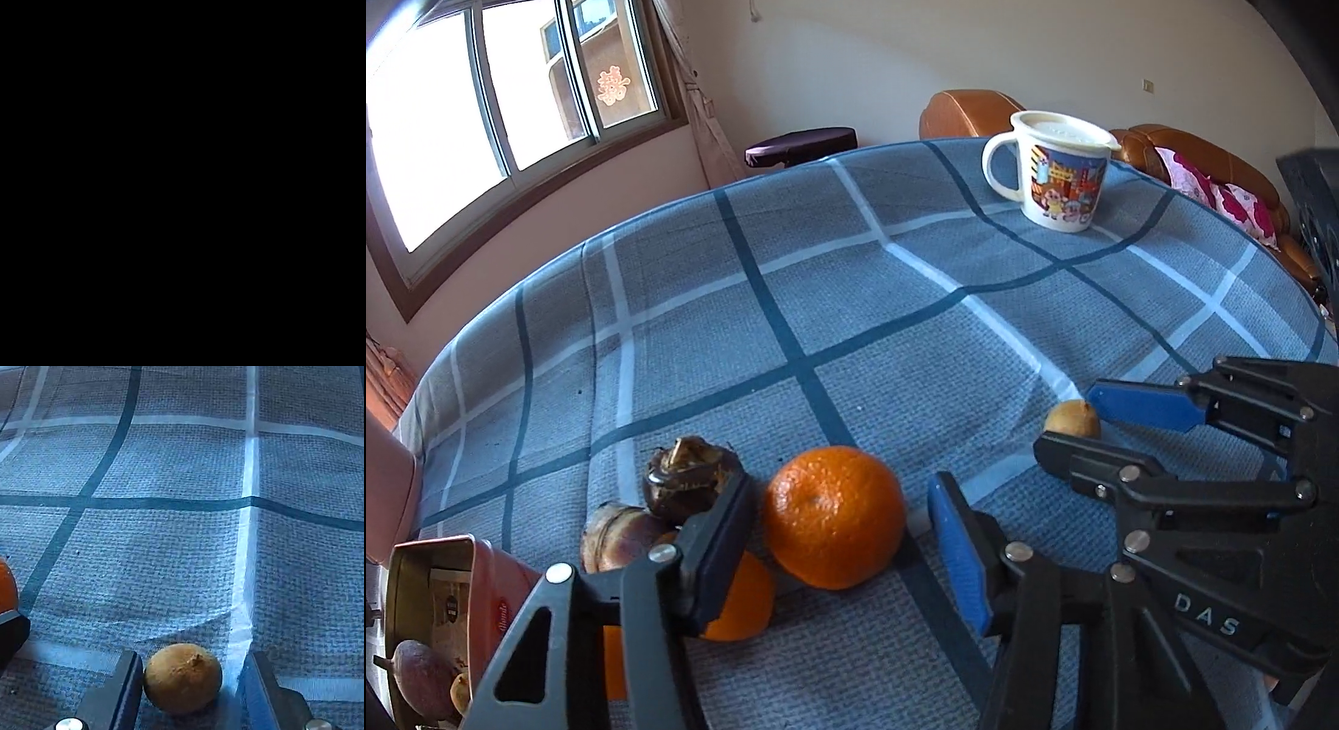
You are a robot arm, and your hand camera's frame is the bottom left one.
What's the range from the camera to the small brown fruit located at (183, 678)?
4.2 inches
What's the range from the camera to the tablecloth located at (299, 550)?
6.6 inches
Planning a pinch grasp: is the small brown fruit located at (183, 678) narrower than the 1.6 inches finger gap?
yes
